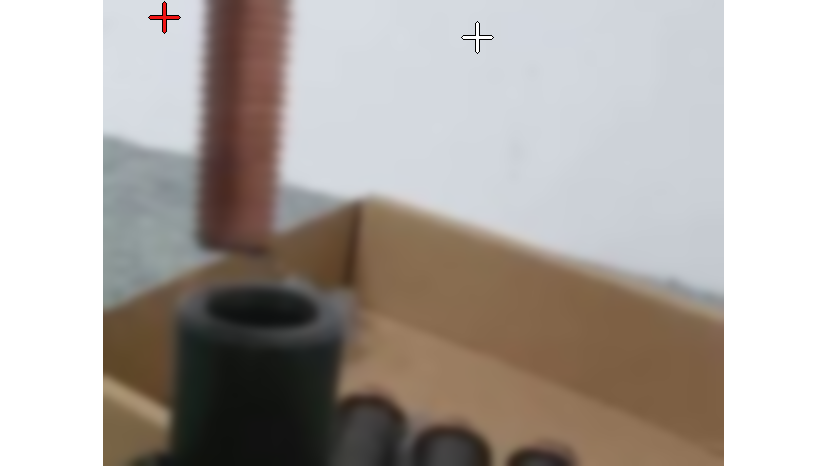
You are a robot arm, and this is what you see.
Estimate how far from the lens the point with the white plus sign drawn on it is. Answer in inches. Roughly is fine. Looks like 17 in.
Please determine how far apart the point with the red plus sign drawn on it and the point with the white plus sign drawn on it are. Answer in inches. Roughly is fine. My estimate is 6 in.
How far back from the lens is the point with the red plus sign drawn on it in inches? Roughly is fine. 19 in or so.
